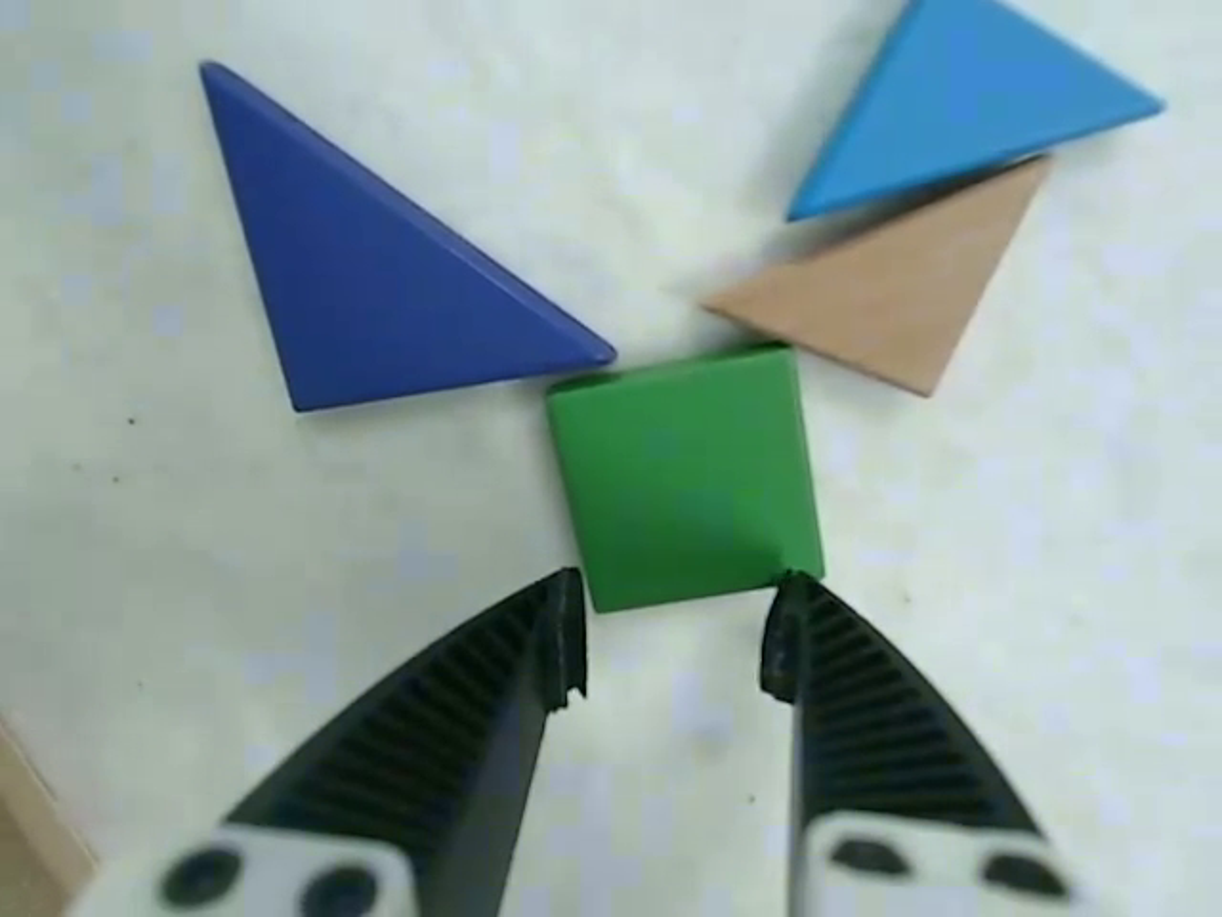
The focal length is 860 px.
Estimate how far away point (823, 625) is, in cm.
11.3
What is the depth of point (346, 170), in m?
0.114
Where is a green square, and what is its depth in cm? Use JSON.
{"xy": [684, 474], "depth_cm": 12.3}
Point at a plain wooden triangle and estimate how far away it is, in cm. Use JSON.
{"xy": [890, 287], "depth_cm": 11.3}
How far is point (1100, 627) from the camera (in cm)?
13.4
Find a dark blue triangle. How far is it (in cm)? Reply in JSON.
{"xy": [373, 258], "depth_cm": 11.6}
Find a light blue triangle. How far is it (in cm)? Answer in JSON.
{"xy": [967, 96], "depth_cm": 10.4}
